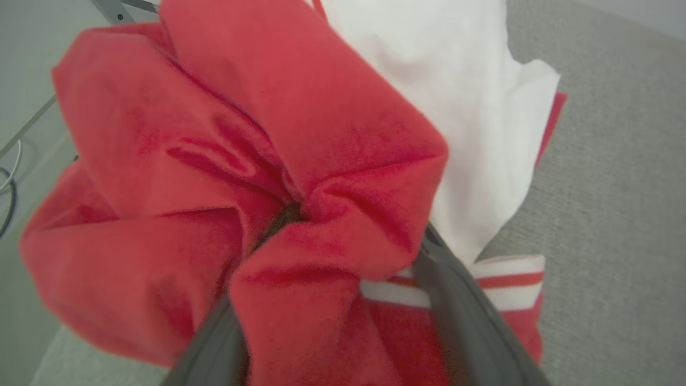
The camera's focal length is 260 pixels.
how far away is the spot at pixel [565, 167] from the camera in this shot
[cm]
10.7 centimeters
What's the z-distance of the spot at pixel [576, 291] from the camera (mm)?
89 millimeters
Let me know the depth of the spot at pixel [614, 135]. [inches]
4.5 inches
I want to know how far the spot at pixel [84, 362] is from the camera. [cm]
9.0 centimeters
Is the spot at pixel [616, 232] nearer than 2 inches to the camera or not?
no
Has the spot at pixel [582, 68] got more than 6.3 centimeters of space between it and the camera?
yes
